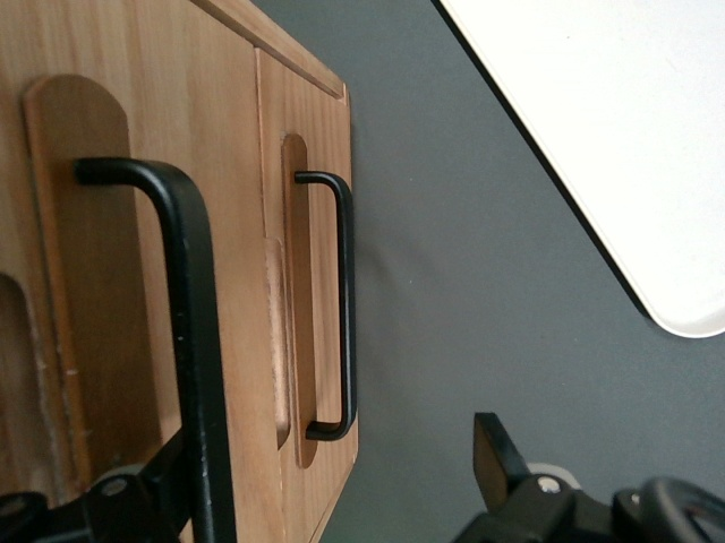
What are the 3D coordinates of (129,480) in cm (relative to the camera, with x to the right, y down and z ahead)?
(-5.7, 5.0, 10.3)

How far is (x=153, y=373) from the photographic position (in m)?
0.142

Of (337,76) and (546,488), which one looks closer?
(546,488)

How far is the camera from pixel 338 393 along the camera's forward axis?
345mm

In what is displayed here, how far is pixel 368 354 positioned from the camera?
1.343 ft

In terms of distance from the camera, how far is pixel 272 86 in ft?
0.750

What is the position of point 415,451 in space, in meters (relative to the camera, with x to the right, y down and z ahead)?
(0.045, 0.172, 0.416)

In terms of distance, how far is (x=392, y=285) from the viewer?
39.2 cm

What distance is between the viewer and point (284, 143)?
0.244 metres

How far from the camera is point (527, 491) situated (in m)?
0.094

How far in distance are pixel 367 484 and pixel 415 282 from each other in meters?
0.214

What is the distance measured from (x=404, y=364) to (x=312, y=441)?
134mm

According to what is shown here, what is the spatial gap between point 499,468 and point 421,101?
0.314 metres

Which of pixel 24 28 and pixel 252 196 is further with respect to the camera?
pixel 252 196

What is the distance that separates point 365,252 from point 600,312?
0.202 metres

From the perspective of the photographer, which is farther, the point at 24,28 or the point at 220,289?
the point at 220,289

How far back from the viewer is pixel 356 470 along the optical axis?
0.435m

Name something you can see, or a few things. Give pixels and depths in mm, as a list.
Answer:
- black bar handle (187,338): 111 mm
